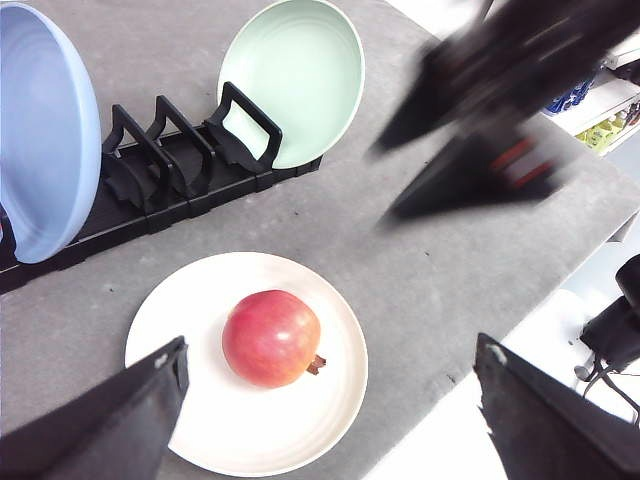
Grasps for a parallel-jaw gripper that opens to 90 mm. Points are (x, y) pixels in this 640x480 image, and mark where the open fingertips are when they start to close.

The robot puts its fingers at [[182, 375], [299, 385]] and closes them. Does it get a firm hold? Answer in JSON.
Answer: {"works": false, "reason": "slips"}

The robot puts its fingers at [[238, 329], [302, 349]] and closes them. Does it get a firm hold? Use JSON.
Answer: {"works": false, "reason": "too_narrow"}

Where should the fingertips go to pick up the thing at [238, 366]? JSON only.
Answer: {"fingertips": [[219, 321], [321, 356]]}

